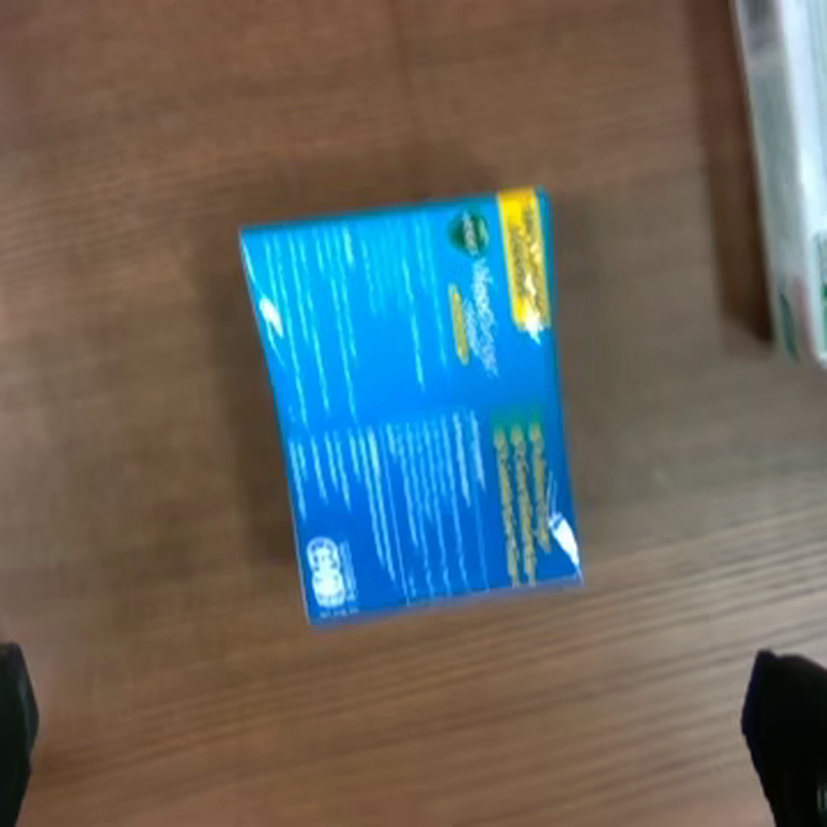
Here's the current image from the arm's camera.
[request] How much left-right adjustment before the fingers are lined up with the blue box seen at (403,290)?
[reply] left: 0.002 m
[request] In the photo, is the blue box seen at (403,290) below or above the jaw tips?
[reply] above
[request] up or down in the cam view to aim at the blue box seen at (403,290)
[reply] up
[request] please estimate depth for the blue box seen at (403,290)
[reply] 0.195 m
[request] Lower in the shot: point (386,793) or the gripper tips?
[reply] point (386,793)
